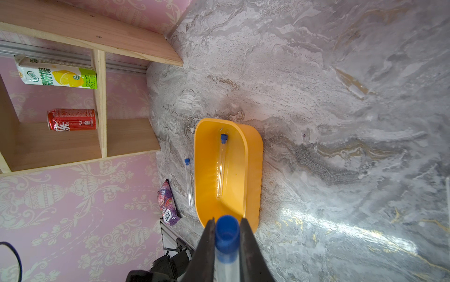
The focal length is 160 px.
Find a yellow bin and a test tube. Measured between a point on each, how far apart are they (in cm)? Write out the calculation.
Yellow bin: pixel (238, 203), depth ≈ 37.3 cm
Test tube: pixel (224, 137), depth ≈ 37.2 cm
Offset in the image plane ≈ 14.8 cm
Depth offset = 37.3 − 37.2 = 0.1 cm
Distance = √(offset in the image plane² + depth offset²) = √(14.8² + 0.1²) = 14.8 cm
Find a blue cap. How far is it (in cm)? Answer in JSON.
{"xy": [227, 234], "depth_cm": 8.7}
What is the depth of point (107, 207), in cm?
69.5
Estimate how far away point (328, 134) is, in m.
0.225
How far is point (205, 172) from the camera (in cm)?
39.7
